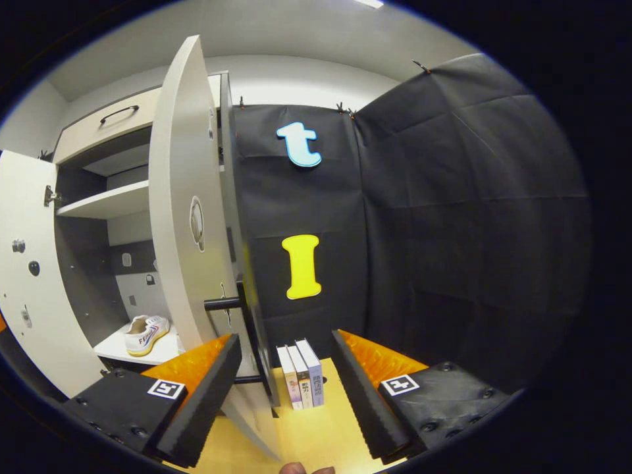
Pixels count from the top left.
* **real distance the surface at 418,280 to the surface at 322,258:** 452 millimeters
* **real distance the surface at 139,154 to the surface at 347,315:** 1195 millimeters
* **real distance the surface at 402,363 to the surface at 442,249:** 770 millimeters
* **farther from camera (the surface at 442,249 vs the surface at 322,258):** the surface at 322,258
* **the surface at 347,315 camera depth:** 1043 millimeters
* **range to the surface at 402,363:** 83 millimeters
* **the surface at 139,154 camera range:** 415 millimeters
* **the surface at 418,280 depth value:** 820 millimeters
